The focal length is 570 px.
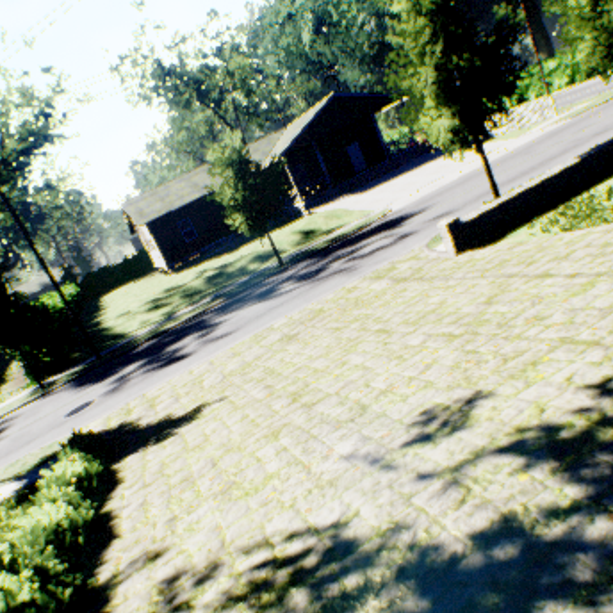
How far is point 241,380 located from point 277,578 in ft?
28.4

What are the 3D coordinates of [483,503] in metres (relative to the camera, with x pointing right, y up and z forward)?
(1.32, -1.48, 4.15)

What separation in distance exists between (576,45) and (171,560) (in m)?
21.2

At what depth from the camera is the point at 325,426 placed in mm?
7283

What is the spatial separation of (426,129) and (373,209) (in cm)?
1382

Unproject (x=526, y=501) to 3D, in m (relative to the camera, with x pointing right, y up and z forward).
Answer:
(1.57, -1.40, 3.97)

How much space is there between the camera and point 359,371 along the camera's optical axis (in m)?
9.02

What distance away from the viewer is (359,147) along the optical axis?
157ft

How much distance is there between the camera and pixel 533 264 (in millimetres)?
10313

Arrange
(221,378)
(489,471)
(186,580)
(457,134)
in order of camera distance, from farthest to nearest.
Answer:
1. (457,134)
2. (221,378)
3. (186,580)
4. (489,471)

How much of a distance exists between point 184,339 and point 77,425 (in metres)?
6.04

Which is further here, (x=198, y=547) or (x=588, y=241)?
(x=588, y=241)

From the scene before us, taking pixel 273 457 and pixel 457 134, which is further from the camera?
pixel 457 134

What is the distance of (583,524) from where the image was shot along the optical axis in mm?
3555

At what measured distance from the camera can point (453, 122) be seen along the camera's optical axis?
17097mm

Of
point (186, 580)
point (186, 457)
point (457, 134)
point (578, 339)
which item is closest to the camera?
point (186, 580)

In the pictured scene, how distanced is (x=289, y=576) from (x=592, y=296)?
5.25 m

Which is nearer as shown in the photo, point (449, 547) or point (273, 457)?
point (449, 547)

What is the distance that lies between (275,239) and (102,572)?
97.2 feet

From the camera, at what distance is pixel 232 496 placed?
6483 millimetres

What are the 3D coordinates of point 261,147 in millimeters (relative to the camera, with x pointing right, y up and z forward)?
(-3768, 12913, 48342)

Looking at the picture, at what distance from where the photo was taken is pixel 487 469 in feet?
14.8

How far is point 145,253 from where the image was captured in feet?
214
